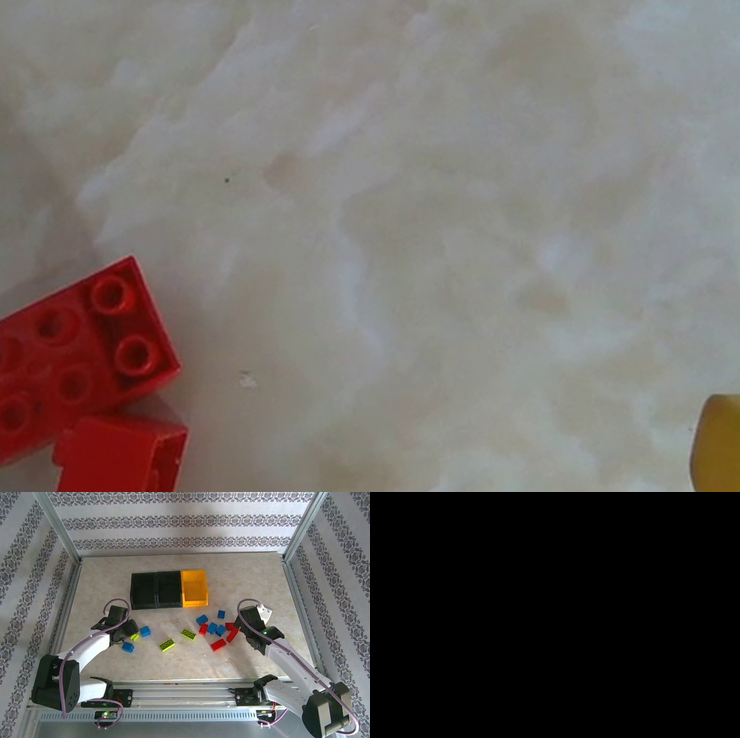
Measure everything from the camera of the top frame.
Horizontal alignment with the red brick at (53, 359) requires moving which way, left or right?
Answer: Left
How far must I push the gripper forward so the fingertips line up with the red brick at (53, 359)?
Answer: Approximately 0.07 m
